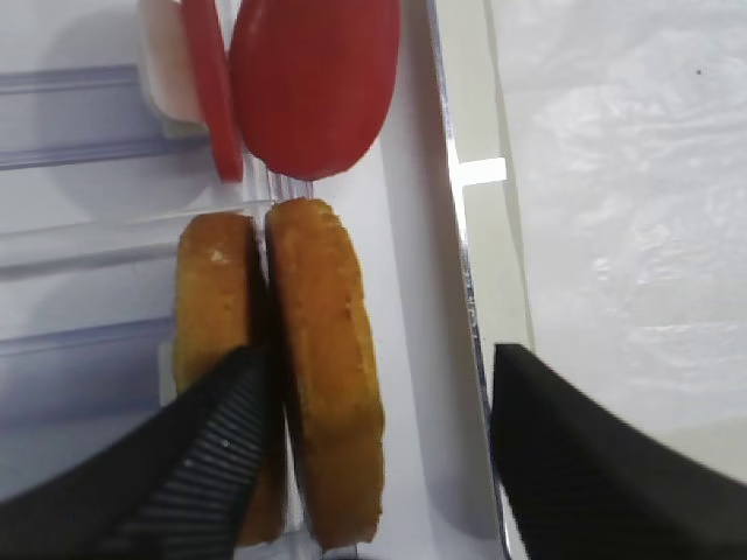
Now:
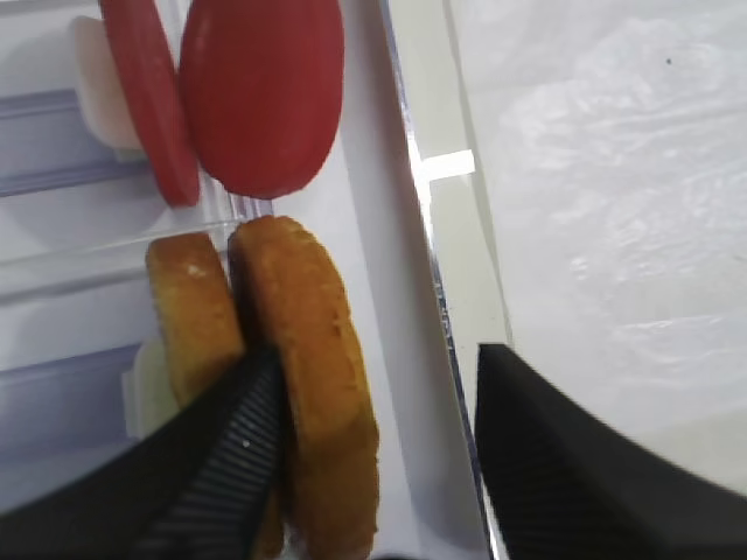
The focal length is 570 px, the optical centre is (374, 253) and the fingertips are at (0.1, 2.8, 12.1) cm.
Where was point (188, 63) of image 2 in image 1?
[239, 46]
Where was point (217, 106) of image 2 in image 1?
[267, 88]
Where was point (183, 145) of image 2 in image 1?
[233, 123]
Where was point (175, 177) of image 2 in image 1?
[231, 151]
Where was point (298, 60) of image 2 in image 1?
[354, 45]
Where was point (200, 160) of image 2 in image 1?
[244, 140]
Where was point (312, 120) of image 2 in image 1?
[364, 104]
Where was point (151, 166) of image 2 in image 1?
[209, 139]
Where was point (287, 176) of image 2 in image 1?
[332, 158]
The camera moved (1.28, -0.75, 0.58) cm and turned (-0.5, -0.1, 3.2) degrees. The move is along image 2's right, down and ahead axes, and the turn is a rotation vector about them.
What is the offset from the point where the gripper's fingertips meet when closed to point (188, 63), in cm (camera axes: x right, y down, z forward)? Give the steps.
Match in image 1: (239, 46)
Lens distortion: small
Corrected for the turn = (239, 46) rotated by (0.5, 0.1, -3.2) degrees = (228, 48)
Disparity in x = 228 - 188 = 40 px
Pixels from centre = 228 - 374 = -146 px
Depth = (focal length * move right - pixels from centre * move ahead) / disparity = (570 * 1.28 - (-146) * 0.58) / 40 = (729.6 - (-84.68)) / 40 = 814.28 / 40 = 20.4 cm
Right of the camera = (x - centre x) * depth / focal length = (188 - 374) * 20.4 / 570 = -6.7 cm
Down from the camera = (y - centre y) * depth / focal length = (63 - 253) * 20.4 / 570 = -6.8 cm
From the fingertips = (right, down, depth) - fingertips = (-6.7, -6.8, 20.4) - (0.1, 2.8, 12.1) = (-6.8, -9.6, 8.3) cm
Between the fingers? no
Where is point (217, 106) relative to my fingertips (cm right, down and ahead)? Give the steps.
Match in image 1: (267, 88)
Lens distortion: small
Corrected for the turn = (267, 88) rotated by (0.5, 0.1, -3.2) degrees = (259, 89)
Disparity in x = 259 - 217 = 42 px
Pixels from centre = 259 - 374 = -115 px
Depth = (focal length * move right - pixels from centre * move ahead) / disparity = (570 * 1.28 - (-115) * 0.58) / 42 = (729.6 - (-66.7)) / 42 = 796.3 / 42 = 19.0 cm
Right of the camera = (x - centre x) * depth / focal length = (217 - 374) * 19.0 / 570 = -5.2 cm
Down from the camera = (y - centre y) * depth / focal length = (106 - 253) * 19.0 / 570 = -4.9 cm
From the fingertips = (right, down, depth) - fingertips = (-5.2, -4.9, 19.0) - (0.1, 2.8, 12.1) = (-5.3, -7.7, 6.9) cm
Between the fingers? no
